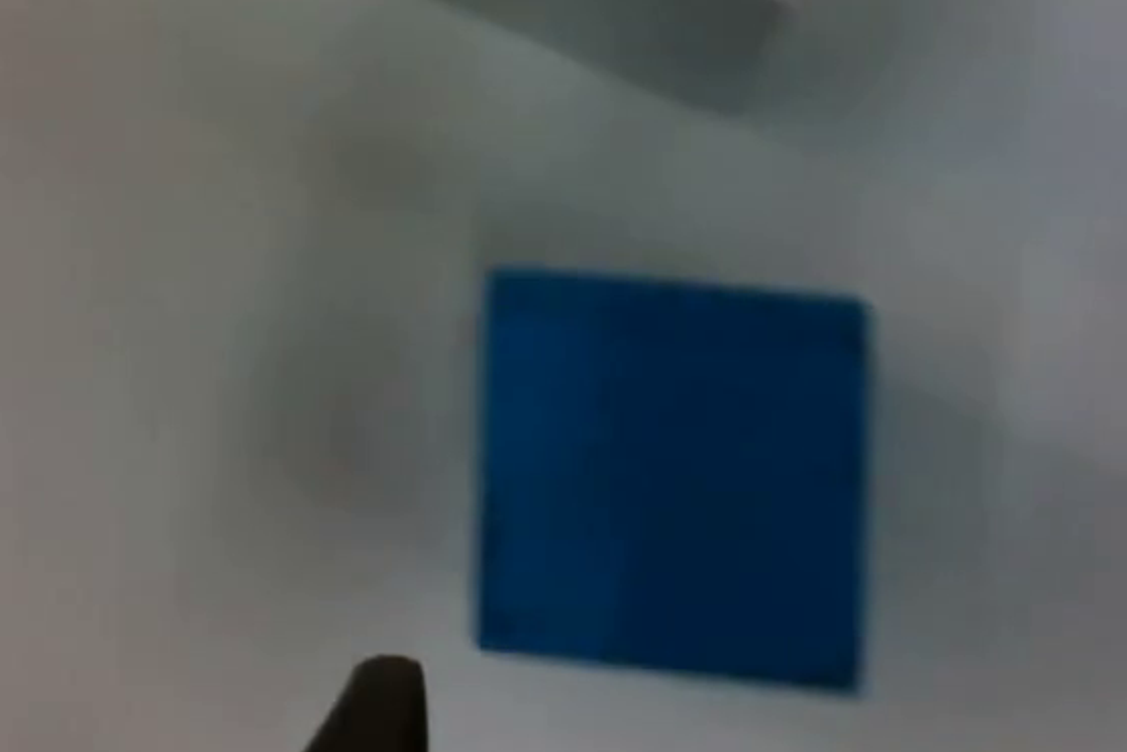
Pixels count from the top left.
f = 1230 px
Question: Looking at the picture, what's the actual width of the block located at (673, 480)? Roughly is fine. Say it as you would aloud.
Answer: Five centimetres.

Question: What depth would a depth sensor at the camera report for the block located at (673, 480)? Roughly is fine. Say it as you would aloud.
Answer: Sixteen centimetres.

